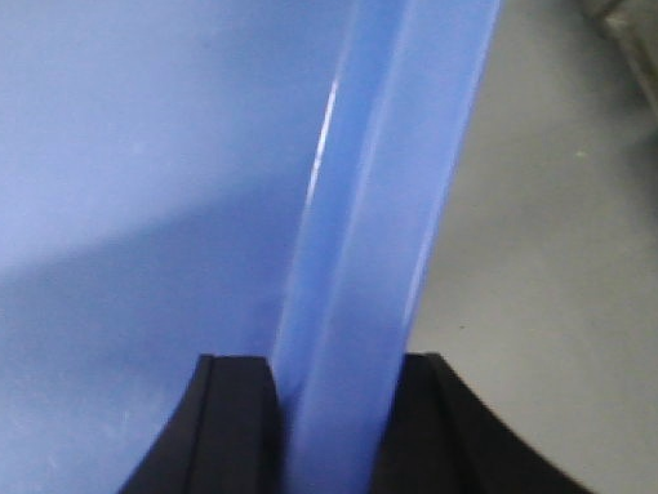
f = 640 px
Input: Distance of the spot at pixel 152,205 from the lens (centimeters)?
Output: 15.5 centimeters
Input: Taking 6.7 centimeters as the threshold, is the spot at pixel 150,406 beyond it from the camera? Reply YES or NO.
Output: YES
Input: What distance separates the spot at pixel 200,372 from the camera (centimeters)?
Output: 10.2 centimeters
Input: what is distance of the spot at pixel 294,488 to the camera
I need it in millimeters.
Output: 97 millimeters
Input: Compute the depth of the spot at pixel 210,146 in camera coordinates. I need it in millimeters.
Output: 155 millimeters
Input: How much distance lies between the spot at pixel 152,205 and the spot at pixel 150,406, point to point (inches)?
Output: 1.9 inches
